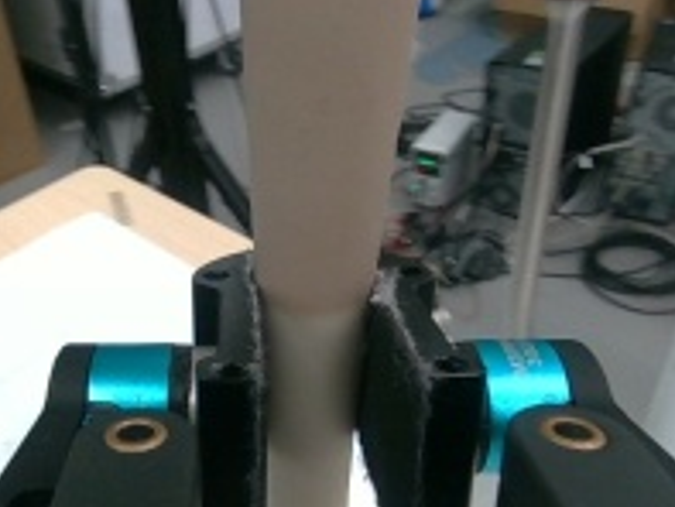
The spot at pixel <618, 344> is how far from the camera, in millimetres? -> 1443
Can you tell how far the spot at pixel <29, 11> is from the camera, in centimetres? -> 213.8
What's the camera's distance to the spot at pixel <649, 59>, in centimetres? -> 161.7
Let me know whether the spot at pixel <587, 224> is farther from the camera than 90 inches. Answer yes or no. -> no
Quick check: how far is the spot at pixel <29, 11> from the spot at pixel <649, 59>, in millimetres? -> 1656
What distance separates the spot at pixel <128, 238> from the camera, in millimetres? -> 622
